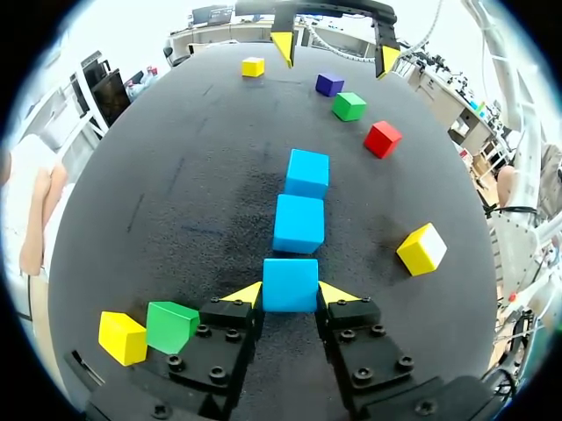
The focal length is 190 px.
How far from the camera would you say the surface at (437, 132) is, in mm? 273 mm.
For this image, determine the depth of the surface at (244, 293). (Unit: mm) 91 mm.
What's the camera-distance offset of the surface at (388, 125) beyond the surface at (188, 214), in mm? 41 mm.
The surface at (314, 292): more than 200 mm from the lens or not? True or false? False.
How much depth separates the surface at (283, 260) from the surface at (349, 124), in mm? 115 mm.
